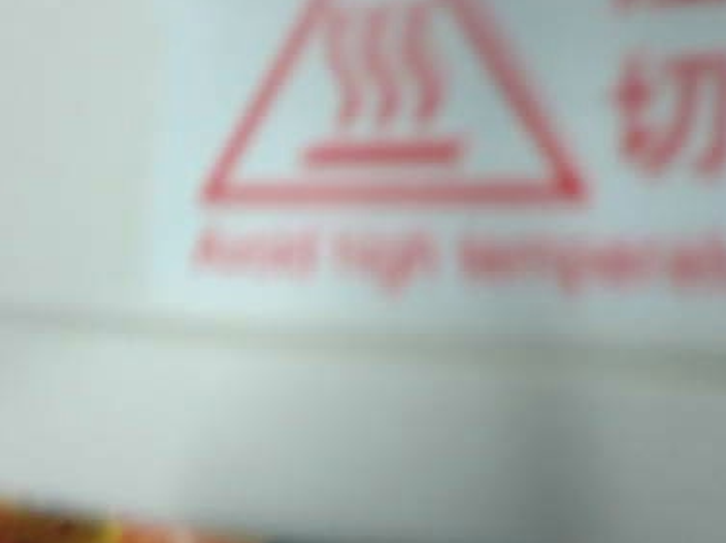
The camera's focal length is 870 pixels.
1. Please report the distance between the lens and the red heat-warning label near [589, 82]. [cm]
10.4 cm
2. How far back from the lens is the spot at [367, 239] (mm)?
116 mm
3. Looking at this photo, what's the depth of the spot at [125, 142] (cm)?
13.4 cm
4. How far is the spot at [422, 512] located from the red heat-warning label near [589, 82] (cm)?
5.7 cm
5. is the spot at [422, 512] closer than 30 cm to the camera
Yes
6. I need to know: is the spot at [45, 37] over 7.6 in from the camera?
No
